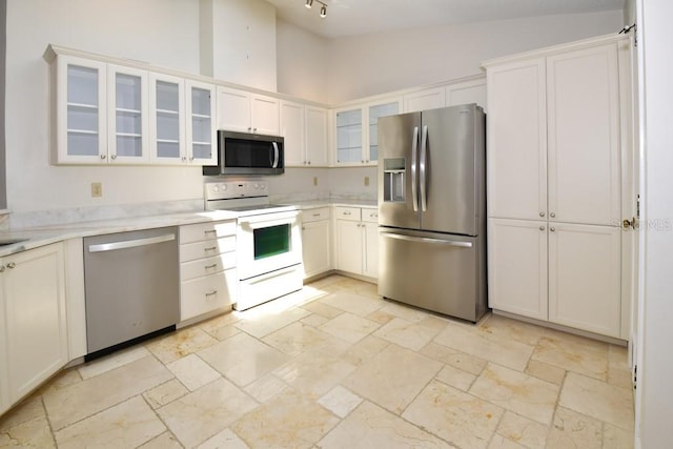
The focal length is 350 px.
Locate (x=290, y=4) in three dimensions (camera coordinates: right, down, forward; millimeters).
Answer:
(-513, -2467, 3936)

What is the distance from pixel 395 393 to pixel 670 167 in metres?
1.67

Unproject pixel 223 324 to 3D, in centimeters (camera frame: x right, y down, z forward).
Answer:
(-99, 87, 306)

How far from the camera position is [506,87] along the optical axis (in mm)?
2859

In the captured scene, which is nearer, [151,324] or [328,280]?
[151,324]

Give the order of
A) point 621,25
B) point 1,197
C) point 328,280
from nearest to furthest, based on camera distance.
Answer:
point 1,197
point 621,25
point 328,280

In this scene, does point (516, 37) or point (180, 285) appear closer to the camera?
point (180, 285)

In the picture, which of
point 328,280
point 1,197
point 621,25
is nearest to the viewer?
point 1,197

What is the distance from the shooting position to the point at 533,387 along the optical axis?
209cm

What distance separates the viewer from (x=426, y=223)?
123 inches

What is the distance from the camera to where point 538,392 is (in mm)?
2039

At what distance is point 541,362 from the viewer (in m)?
2.37

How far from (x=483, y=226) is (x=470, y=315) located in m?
0.77

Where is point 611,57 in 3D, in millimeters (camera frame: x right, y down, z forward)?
(1901, -1156, 2424)

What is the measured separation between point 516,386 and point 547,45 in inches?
120

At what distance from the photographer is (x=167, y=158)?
3.04m

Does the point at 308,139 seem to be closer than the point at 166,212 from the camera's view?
No

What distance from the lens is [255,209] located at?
354 cm

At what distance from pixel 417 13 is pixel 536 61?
1547mm

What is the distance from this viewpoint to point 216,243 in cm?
310

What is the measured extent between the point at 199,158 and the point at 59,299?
1.60m

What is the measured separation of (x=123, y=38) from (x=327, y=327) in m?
3.03

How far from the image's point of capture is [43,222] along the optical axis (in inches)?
103
